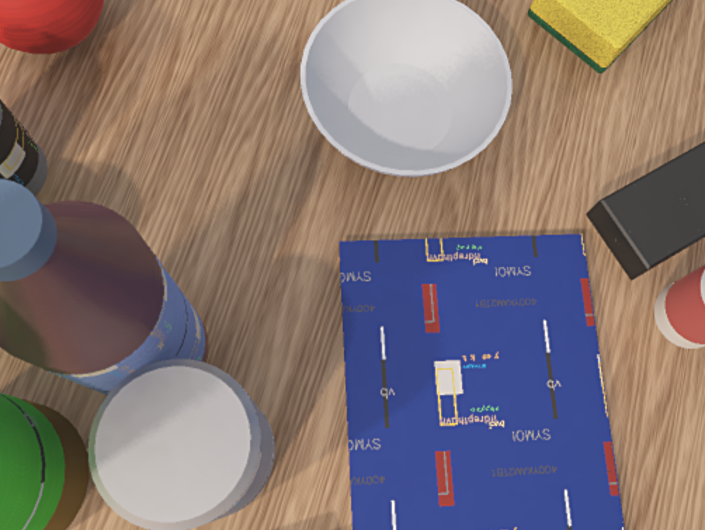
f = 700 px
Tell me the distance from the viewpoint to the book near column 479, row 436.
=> 40.8 centimeters
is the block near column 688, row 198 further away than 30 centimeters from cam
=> yes
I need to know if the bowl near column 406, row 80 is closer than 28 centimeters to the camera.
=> no
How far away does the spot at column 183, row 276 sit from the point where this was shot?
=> 43.9 centimeters
